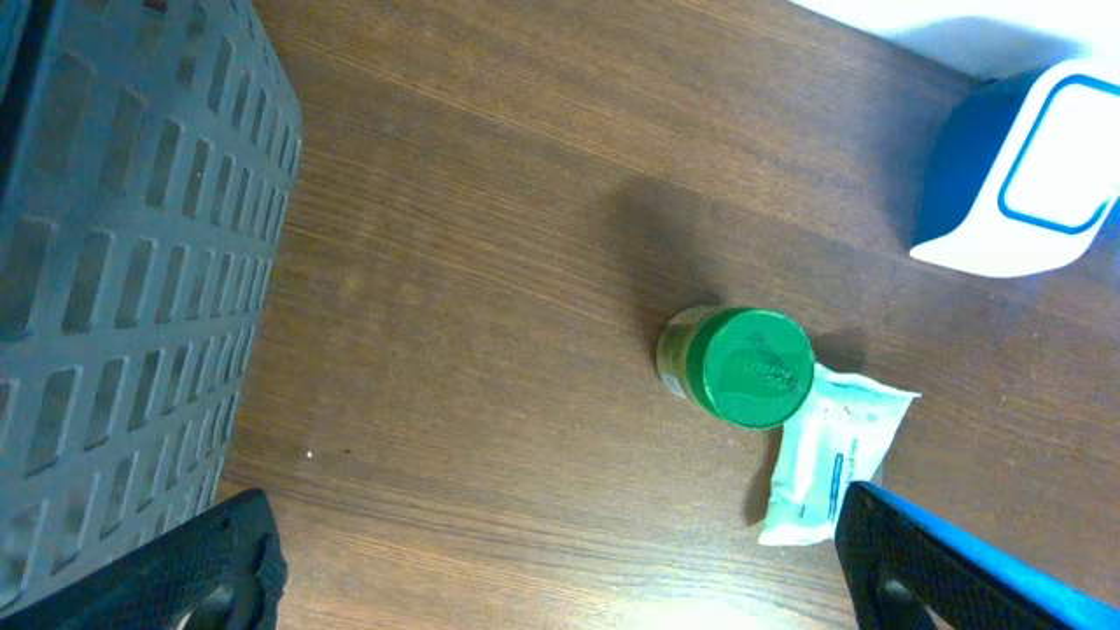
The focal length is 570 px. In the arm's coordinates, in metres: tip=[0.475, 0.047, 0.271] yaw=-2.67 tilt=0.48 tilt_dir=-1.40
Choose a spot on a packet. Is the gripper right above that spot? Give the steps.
Packet: pixel (837, 434)
Where the gripper would land: (495, 368)
Gap right in the image ≈ 0.230 m
Gap up in the image ≈ -0.044 m
Image right, in the arm's axes = (cos(yaw), sin(yaw)) = (cos(-2.67), sin(-2.67)) = (-0.891, -0.454)
Image up, in the arm's axes = (-sin(yaw), cos(yaw)) = (0.454, -0.891)
Move = gap right × image right + gap up × image up = 0.230 × (-0.891, -0.454) + (-0.044) × (0.454, -0.891) = (-0.225, -0.065) m
New position = tip + move = (0.475, 0.047) + (-0.225, -0.065) = (0.250, -0.018) m
Distance to move = √((-0.225)² + (-0.065)²) = 0.234 m
Lined up (within 0.02 m)? 0.234 ≥ 0.02, so no
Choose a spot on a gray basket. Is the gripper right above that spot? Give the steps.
Gray basket: pixel (153, 130)
Where the gripper would land: (495, 368)
Gap right in the image ≈ -0.106 m
Gap up in the image ≈ 0.087 m
Image right, in the arm's axes = (cos(yaw), sin(yaw)) = (cos(-2.67), sin(-2.67)) = (-0.891, -0.454)
Image up, in the arm's axes = (-sin(yaw), cos(yaw)) = (0.454, -0.891)
Move = gap right × image right + gap up × image up = -0.106 × (-0.891, -0.454) + 0.087 × (0.454, -0.891) = (0.134, -0.029) m
New position = tip + move = (0.475, 0.047) + (0.134, -0.029) = (0.609, 0.018) m
Distance to move = √(0.134² + (-0.029)²) = 0.137 m
Lined up (within 0.02 m)? 0.137 ≥ 0.02, so no
